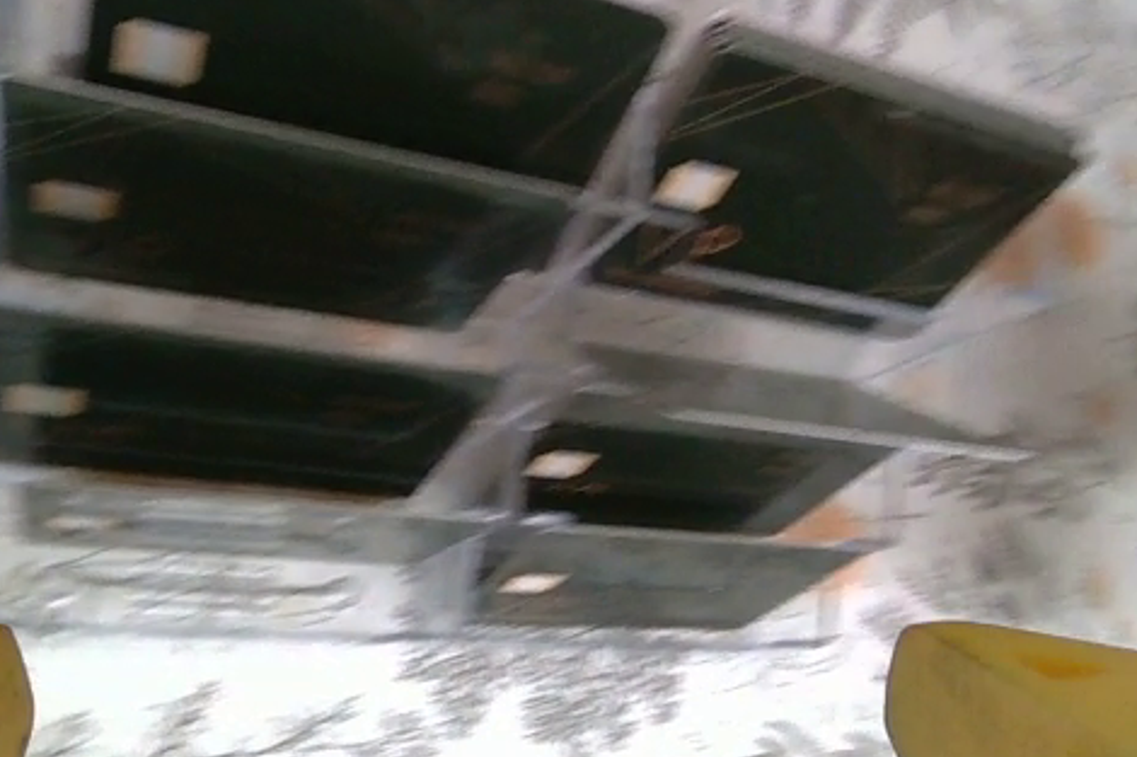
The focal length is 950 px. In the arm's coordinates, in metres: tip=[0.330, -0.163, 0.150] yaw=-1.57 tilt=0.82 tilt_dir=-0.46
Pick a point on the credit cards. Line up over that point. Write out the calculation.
Credit cards: pixel (347, 37)
Where the gripper would land: (235, 613)
Gap right in the picture ≈ -0.007 m (measured parallel to the ground, though from here the point appears right of the landing spot)
Gap up in the picture ≈ 0.085 m
Picture right, in the arm's axes = (cos(yaw), sin(yaw)) = (cos(-1.57), sin(-1.57)) = (0.001, -1.000)
Picture up, in the arm's axes = (-sin(yaw), cos(yaw)) = (1.000, 0.001)
Move = gap right × picture right + gap up × picture up = -0.007 × (0.001, -1.000) + 0.085 × (1.000, 0.001) = (0.085, 0.007) m
Goal = tip + move = (0.330, -0.163) + (0.085, 0.007) = (0.415, -0.156) m
Distance to move = √(0.085² + 0.007²) = 0.085 m
Lined up before the move (within 0.02 m)? 0.085 ≥ 0.02, so no
